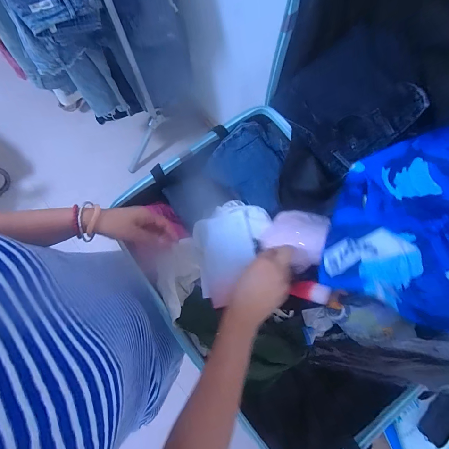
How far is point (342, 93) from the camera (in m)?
0.509
